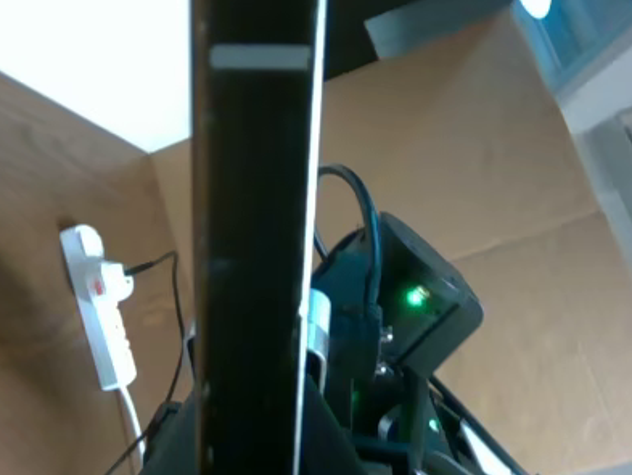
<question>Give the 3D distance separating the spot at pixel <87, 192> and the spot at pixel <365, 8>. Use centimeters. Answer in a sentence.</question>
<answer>distance from the spot at pixel <87, 192> to the spot at pixel <365, 8> is roughly 58.0 centimeters</answer>
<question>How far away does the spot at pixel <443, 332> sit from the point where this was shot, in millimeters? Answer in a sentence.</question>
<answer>Relative to the camera, the spot at pixel <443, 332> sits at a depth of 262 millimeters.</answer>
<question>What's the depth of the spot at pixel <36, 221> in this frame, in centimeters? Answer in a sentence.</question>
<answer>The depth of the spot at pixel <36, 221> is 58.2 centimeters.</answer>
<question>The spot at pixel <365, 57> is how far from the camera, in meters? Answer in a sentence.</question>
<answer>From where the picture was taken, the spot at pixel <365, 57> is about 1.009 meters away.</answer>
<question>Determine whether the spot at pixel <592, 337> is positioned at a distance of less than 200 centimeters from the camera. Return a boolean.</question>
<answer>true</answer>
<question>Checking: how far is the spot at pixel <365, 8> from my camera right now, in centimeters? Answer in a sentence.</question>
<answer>The spot at pixel <365, 8> is at a depth of 93.4 centimeters.</answer>
